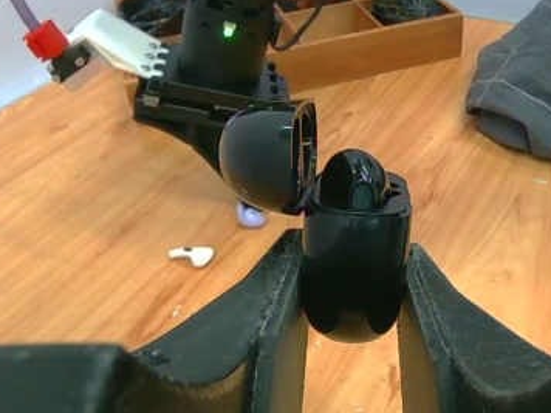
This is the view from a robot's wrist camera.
[request] How far does the spot at [404, 40] lie from the point of view of this shot in millimeters?
[reply] ~607 mm.
[request] I need to know if the spot at [81, 276] is closer than 270 mm to the camera.
[reply] Nope.
[request] How far is the spot at [81, 276] from the spot at [13, 96] in millimeters?
[reply] ~339 mm.
